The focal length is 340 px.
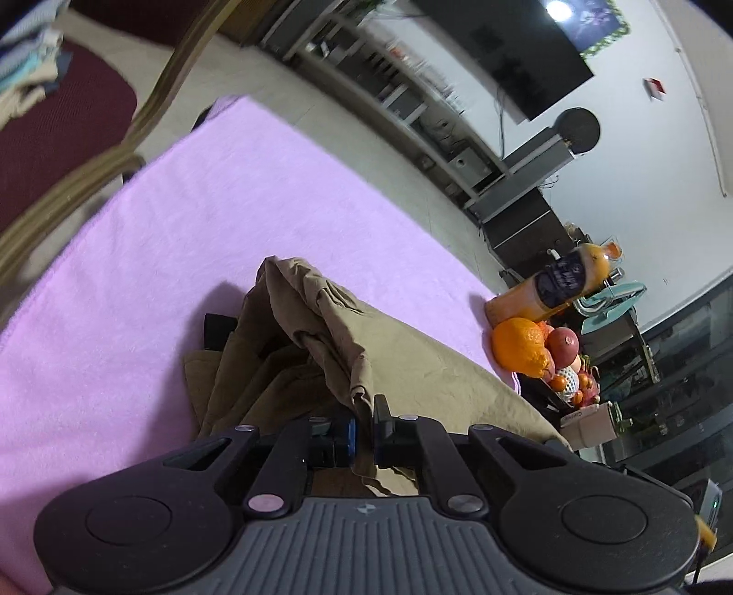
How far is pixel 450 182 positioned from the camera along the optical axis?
2.297 m

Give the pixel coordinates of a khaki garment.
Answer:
(403, 366)

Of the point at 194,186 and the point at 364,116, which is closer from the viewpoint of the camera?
the point at 194,186

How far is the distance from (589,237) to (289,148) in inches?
114.87

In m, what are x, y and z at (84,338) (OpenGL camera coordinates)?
(-0.181, -0.008, -0.163)

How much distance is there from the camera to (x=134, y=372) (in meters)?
0.181

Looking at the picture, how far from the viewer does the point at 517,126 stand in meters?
1.954

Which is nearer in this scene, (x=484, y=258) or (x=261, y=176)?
(x=261, y=176)

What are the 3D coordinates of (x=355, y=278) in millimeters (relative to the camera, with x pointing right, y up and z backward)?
(-14, 54, -389)

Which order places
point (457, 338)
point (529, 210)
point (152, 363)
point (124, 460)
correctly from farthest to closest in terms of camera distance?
point (529, 210) > point (457, 338) > point (152, 363) > point (124, 460)

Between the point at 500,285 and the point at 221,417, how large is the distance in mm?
2200

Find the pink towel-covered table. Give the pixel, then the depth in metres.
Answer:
[206, 220], 0.277 metres

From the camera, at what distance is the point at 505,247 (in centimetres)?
229.7

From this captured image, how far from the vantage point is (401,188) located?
1.755m

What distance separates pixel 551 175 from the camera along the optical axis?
7.021 feet

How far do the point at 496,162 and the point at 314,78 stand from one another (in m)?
1.338

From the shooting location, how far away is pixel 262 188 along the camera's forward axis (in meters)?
0.351

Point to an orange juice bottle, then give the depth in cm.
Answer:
(555, 284), 53.6 cm

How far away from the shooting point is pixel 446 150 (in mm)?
2139

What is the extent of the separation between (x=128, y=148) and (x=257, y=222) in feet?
0.532
